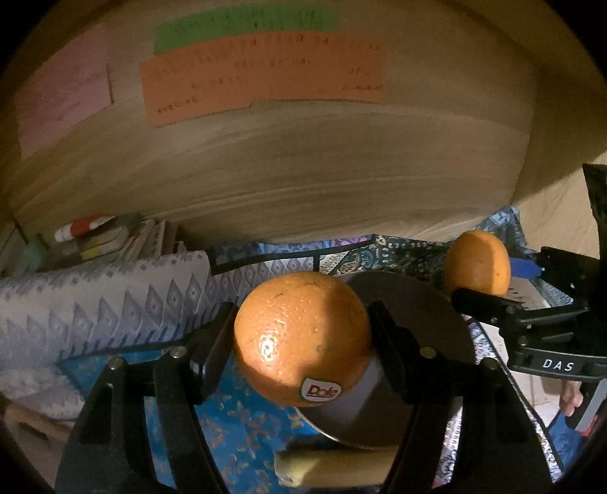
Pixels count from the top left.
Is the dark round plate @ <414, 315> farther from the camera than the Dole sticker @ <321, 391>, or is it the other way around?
the dark round plate
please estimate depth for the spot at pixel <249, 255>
roughly 218 millimetres
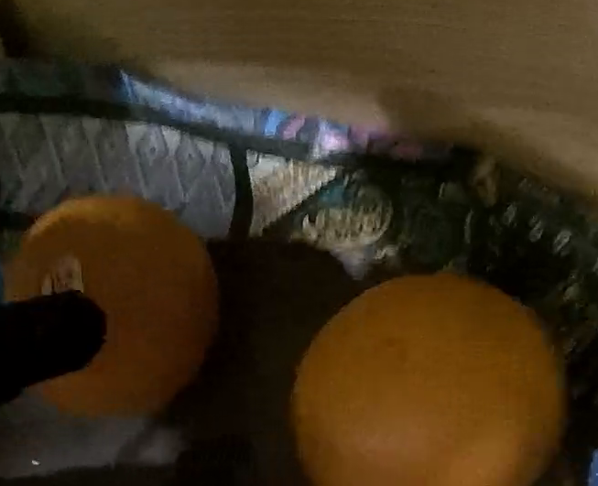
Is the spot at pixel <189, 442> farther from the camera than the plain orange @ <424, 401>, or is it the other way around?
the spot at pixel <189, 442>
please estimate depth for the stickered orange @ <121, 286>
roughly 148 millimetres
